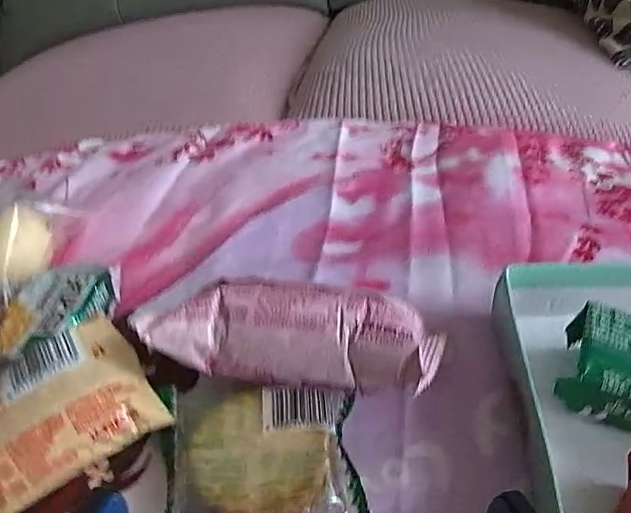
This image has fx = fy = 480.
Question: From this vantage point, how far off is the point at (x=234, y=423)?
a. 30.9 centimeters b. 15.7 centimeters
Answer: b. 15.7 centimeters

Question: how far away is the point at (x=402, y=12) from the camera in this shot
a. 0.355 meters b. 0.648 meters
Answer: b. 0.648 meters

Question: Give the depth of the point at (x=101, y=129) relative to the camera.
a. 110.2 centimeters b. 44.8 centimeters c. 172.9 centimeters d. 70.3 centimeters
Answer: b. 44.8 centimeters

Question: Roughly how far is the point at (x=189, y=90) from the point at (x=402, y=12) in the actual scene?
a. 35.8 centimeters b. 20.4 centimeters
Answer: a. 35.8 centimeters

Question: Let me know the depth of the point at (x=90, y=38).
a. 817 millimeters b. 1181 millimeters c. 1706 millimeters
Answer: a. 817 millimeters

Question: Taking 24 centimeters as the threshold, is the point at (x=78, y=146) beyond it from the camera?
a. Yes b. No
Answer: a. Yes

